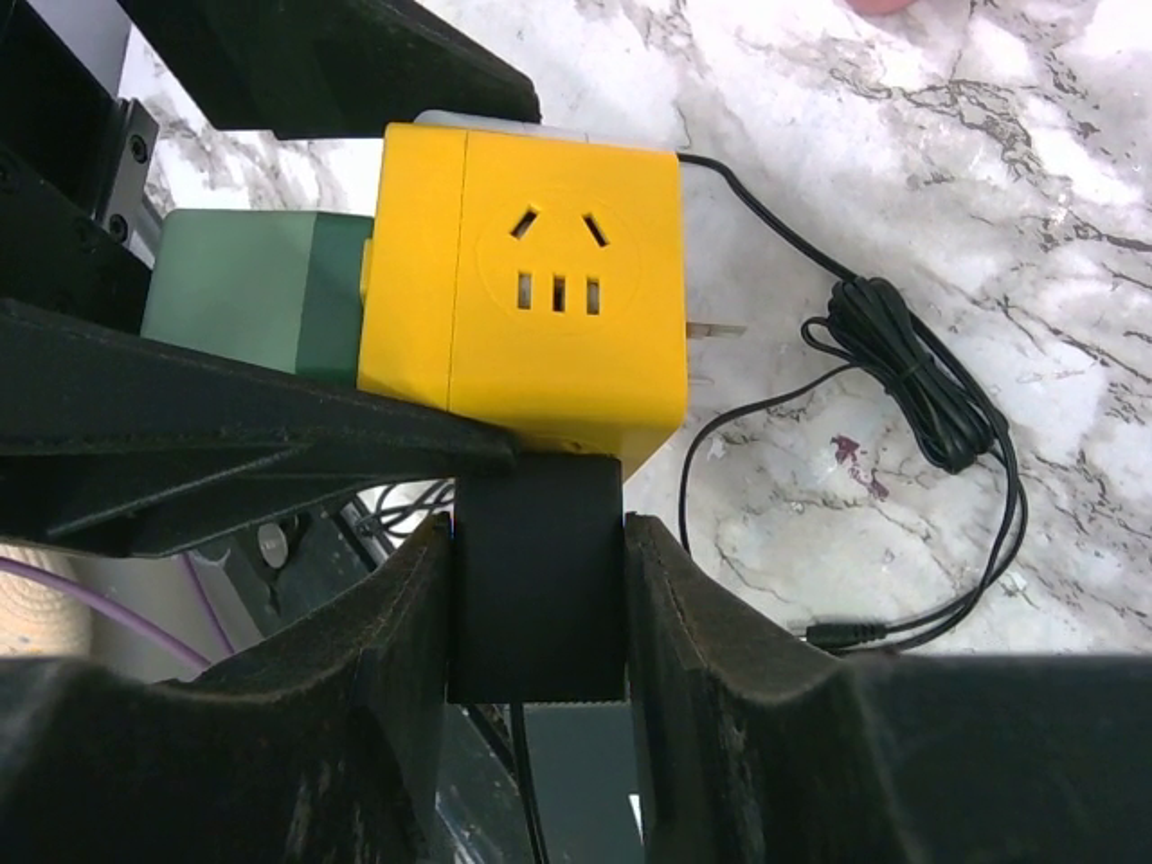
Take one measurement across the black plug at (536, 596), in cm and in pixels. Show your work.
True span ≈ 4.7 cm
Endpoints: (536, 456), (536, 702)
Apparent span = 702 - 456 = 246 px
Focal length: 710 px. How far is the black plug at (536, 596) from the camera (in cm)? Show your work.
Distance = focal length · true span / apparent span = 710 · 4.7 / 246 = 13.6 cm
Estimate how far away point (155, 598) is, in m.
0.56
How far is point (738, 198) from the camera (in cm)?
24.1
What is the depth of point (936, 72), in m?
0.20
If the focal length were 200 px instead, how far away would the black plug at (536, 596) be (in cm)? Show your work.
Distance = focal length · true span / apparent span = 200 · 4.7 / 246 = 3.8 cm
